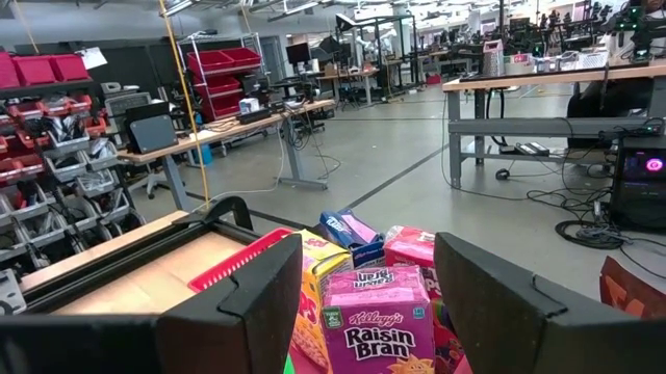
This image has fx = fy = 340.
Measure the spot at pixel [53, 195] to the purple Raisin Bran box at [378, 322], straight line.
~211 cm.
Say which is nearer to the lens: the purple Raisin Bran box at [378, 322] or the spot at pixel [247, 187].
The purple Raisin Bran box at [378, 322].
From the viewpoint of this shot, is the spot at pixel [53, 195] under 110 cm away? Answer yes or no.
No.
Estimate depth: the spot at pixel [590, 182].
~239 cm.
What's the distance from my viewpoint to the spot at pixel [591, 203]?
~211 cm.
From the spot at pixel [591, 203], how far is the spot at pixel [247, 187]?
~288 cm.
